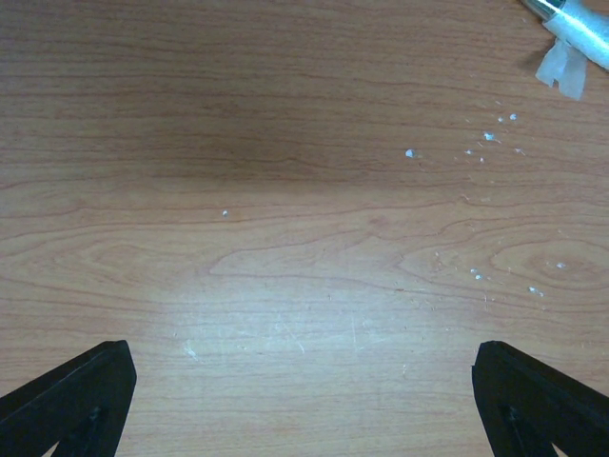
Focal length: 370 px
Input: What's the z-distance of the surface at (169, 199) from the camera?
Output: Approx. 6.9 inches
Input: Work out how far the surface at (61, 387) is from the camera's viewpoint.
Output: Approx. 2.7 inches
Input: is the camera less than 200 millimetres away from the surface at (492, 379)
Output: Yes
